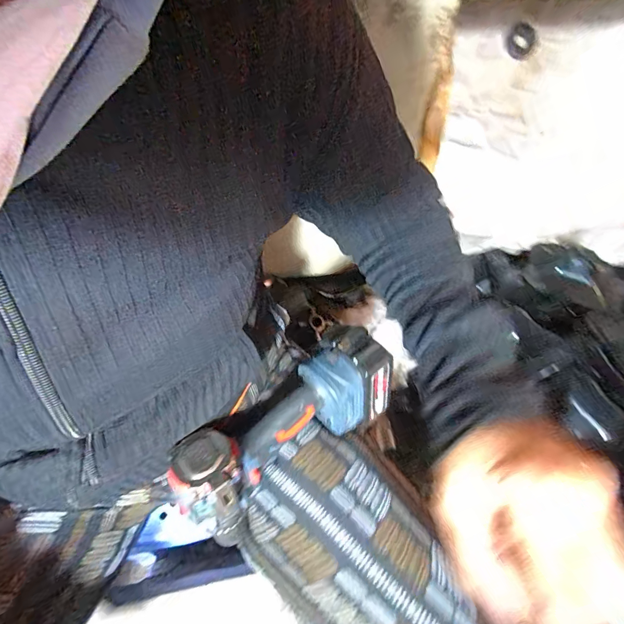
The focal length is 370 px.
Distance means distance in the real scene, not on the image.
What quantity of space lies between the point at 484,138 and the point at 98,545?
936 millimetres

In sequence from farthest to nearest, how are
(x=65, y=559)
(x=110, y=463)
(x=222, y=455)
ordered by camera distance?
1. (x=65, y=559)
2. (x=222, y=455)
3. (x=110, y=463)

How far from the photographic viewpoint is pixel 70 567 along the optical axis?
364 millimetres

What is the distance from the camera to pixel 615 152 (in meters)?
0.799

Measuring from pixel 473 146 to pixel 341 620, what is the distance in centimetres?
82.7

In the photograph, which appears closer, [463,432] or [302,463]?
[463,432]

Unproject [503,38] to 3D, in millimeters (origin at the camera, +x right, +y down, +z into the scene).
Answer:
(428, -610, 815)

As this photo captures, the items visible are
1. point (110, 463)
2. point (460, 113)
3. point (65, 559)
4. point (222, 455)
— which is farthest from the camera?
point (460, 113)

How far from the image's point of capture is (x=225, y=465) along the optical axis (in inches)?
12.08

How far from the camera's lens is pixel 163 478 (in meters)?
0.367

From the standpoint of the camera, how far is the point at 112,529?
400 mm

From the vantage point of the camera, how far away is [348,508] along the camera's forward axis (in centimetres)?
35.6

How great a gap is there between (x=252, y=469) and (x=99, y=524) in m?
0.187

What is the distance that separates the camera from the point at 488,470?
0.612 feet

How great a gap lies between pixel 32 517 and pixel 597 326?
93.4cm

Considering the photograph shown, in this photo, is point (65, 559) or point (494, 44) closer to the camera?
point (65, 559)

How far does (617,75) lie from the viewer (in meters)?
0.818

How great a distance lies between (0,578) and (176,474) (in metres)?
0.189

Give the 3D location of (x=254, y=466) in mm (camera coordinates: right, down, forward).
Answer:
(-55, 149, 352)

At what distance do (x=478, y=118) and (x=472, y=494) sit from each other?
0.825 metres

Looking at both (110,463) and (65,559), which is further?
(65,559)

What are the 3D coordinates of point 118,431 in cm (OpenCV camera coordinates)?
(-14.5, 8.9, 27.5)

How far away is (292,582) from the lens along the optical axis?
0.357 metres
